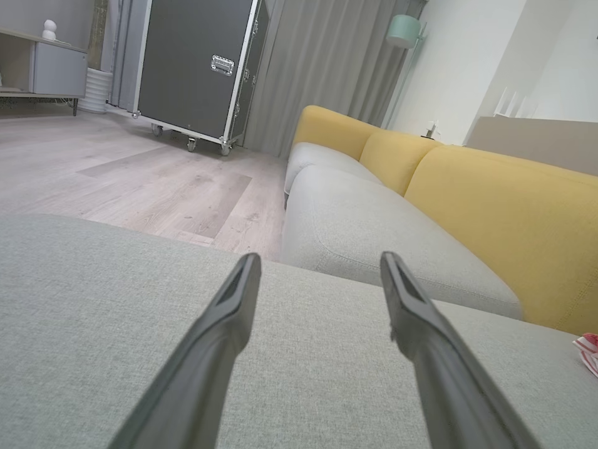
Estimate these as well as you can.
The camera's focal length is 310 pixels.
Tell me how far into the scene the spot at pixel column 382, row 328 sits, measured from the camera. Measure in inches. 13.0in
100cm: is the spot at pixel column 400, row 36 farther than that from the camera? yes
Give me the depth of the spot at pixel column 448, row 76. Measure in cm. 223.4cm
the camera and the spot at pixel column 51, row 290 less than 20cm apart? no
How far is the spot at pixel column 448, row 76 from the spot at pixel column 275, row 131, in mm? 1904mm
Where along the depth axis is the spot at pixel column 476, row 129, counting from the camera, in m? 1.727m
